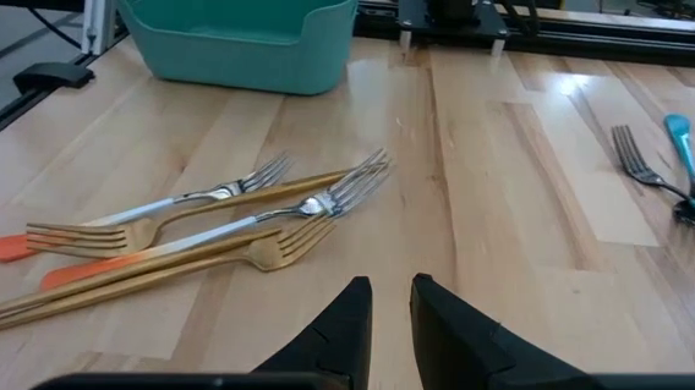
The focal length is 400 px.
the fork @ 274,252 separation from fingertips (cm): 13.0
